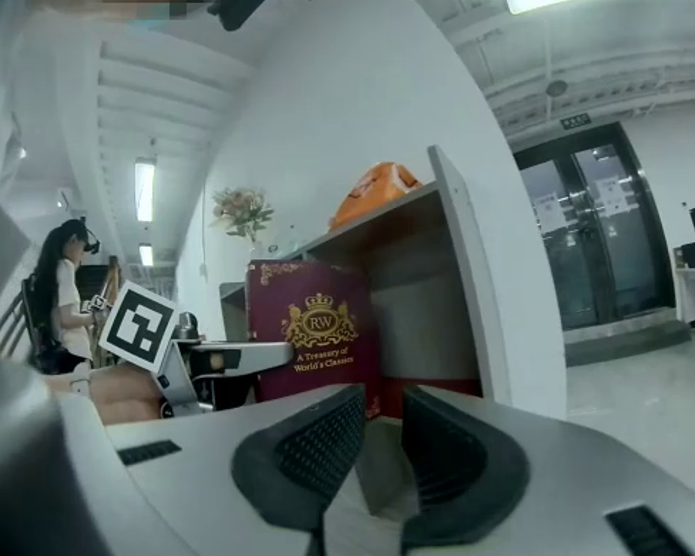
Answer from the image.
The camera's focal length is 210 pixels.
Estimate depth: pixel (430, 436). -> 2.9 inches
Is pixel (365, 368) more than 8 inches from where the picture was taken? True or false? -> true
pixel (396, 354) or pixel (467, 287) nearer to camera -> pixel (467, 287)
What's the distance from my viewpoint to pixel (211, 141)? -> 69.5 inches
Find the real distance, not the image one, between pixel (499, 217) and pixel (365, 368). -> 11.8 inches
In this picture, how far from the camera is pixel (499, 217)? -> 10.6 inches
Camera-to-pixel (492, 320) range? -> 8.4 inches
